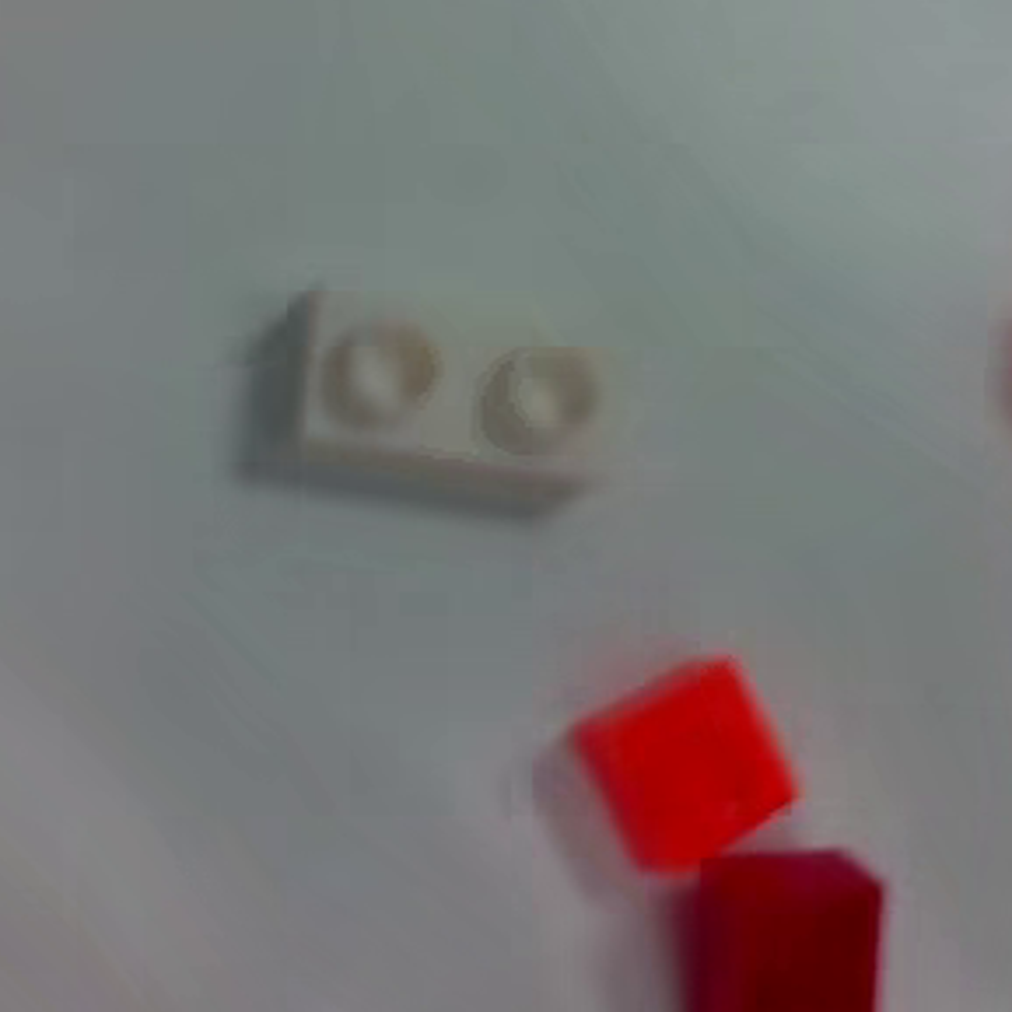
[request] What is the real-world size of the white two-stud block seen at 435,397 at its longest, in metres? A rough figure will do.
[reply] 0.03 m
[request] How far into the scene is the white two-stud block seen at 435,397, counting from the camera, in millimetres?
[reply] 201 mm
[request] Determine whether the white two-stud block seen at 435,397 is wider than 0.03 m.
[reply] no
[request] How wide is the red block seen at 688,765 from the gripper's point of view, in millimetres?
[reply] 17 mm
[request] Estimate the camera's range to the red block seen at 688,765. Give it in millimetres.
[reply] 204 mm
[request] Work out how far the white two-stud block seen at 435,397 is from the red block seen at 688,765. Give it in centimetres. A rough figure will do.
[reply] 4 cm
